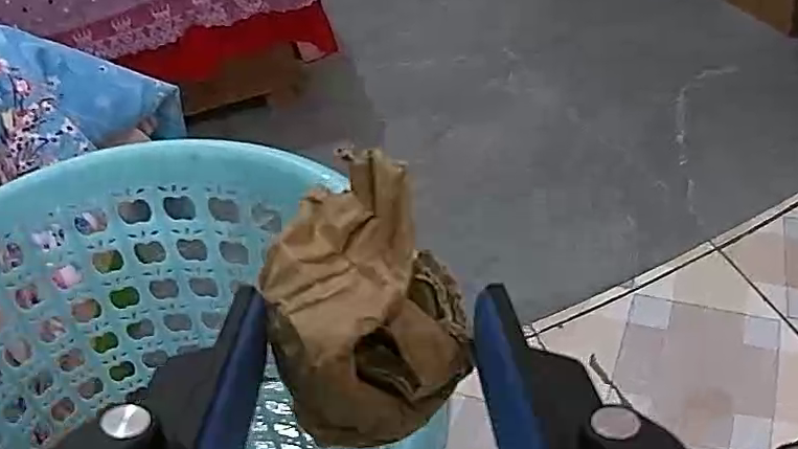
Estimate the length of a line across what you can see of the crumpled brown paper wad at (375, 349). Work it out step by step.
Actual size ≈ 5.1 cm
Endpoints: (316, 190), (408, 437)
Size in the image = √((408 - 316)² + (437 - 190)²) = 264 px
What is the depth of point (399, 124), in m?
1.191
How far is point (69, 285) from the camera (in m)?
0.290
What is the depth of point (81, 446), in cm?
6.9
